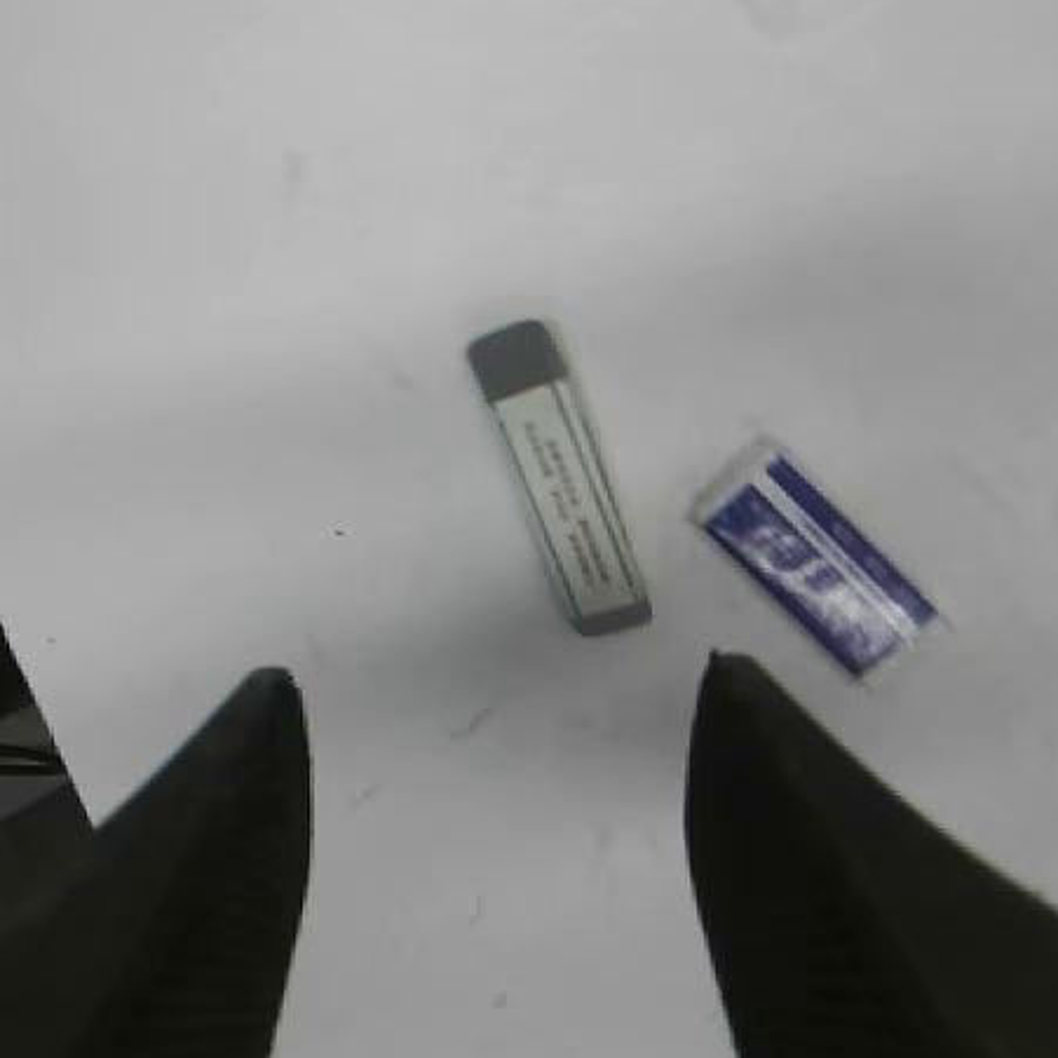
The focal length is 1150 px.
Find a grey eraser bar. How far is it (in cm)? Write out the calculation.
Location: (559, 477)
Opposite edges: (506, 328), (617, 629)
Size in the image = √((617 − 506)² + (629 − 328)²) = 321 px
Actual size ≈ 6.4 cm
Depth = focal length × actual size ÷ size in the image = 1150 × 6.4 ÷ 321 = 22.9 cm
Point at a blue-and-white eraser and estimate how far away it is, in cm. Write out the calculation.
Location: (817, 561)
Opposite edges: (720, 470), (899, 650)
Size in the image = √((899 − 720)² + (650 − 470)²) = 254 px
Actual size ≈ 4.7 cm
Depth = focal length × actual size ÷ size in the image = 1150 × 4.7 ÷ 254 = 21.3 cm
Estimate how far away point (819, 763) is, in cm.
9.6
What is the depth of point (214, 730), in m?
0.101
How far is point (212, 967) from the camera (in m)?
0.088
